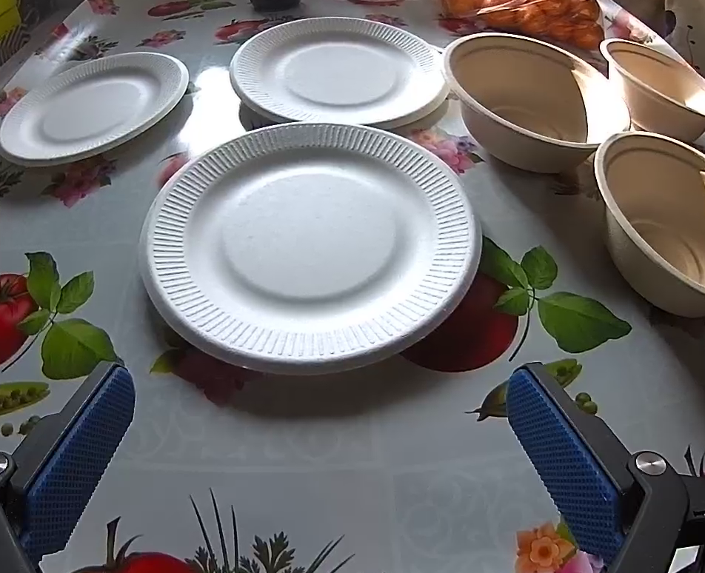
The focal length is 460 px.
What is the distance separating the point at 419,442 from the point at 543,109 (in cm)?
26.0

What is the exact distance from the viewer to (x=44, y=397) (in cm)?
17.5

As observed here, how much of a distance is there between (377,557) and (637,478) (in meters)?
0.11

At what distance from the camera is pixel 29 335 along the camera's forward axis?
0.635ft

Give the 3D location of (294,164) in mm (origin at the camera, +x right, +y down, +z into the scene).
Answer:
(-35, -74, 270)

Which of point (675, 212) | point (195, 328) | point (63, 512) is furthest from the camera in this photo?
point (675, 212)

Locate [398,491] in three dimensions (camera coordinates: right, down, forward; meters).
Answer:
(0.018, 0.078, 0.160)

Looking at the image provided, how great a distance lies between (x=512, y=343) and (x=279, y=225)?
13.5 centimetres

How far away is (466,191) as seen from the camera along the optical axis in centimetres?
26.3

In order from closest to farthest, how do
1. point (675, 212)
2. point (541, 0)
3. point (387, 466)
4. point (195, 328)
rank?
1. point (387, 466)
2. point (195, 328)
3. point (675, 212)
4. point (541, 0)

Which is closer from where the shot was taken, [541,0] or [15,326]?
[15,326]

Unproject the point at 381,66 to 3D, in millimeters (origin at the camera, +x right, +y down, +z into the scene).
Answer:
(26, -183, 350)

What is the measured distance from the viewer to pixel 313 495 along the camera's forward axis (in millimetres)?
158

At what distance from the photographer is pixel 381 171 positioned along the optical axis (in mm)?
268

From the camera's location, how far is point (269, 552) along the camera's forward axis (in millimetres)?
144

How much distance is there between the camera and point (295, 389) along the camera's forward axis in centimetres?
18.6

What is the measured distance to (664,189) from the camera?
0.777ft

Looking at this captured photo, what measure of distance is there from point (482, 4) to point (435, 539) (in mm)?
509

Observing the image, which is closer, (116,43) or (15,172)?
(15,172)

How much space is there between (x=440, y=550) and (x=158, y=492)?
0.358 feet

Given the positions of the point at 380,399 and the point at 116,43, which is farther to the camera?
the point at 116,43

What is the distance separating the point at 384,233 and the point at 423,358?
76 millimetres

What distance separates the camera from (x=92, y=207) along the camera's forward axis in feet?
0.83
